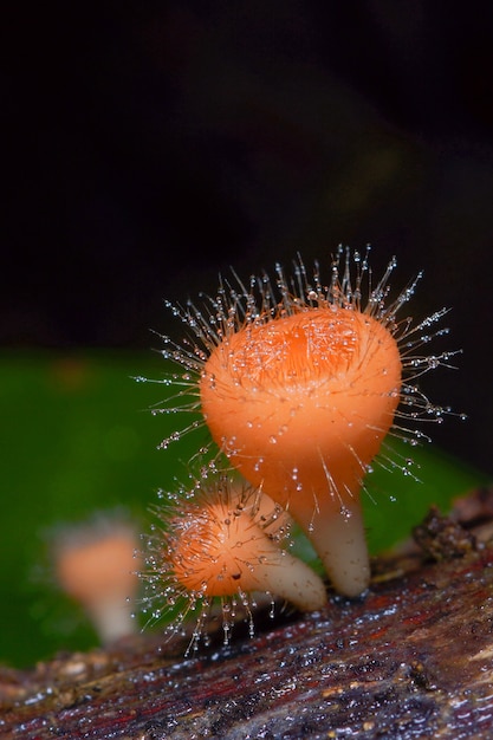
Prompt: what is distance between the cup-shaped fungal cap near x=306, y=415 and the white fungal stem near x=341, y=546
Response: Approximately 1.7 cm.

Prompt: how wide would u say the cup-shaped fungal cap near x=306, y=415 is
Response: It measures about 1.4 cm.

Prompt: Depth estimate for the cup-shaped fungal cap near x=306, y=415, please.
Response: 9.2 cm.

